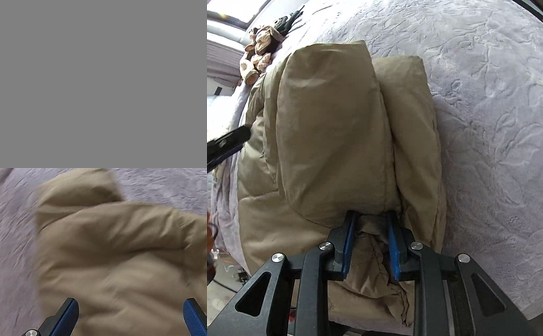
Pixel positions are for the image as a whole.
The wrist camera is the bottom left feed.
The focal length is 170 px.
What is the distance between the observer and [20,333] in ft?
0.650

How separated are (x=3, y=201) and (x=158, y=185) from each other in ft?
1.114

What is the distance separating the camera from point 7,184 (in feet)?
1.101

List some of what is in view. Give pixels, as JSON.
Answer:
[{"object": "tan puffer jacket", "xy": [143, 266]}]

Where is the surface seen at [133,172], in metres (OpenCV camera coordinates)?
(0.059, -0.171, 0.333)

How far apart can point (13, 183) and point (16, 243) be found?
16.9cm

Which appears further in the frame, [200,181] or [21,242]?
[200,181]

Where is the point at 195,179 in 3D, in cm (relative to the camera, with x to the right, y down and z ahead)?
(21.1, -17.7, 33.0)

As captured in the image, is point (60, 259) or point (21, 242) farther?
point (21, 242)

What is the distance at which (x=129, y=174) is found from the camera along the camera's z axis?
330mm

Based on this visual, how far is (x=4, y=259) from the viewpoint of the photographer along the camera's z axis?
10.14 inches

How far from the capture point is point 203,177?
332 mm

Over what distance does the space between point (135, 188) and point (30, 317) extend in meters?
0.295

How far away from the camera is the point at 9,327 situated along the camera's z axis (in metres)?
0.202

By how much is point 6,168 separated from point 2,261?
0.867ft

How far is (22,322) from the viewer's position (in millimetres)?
209

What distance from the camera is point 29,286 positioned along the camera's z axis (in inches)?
9.09

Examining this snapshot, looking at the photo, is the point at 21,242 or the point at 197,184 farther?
the point at 197,184
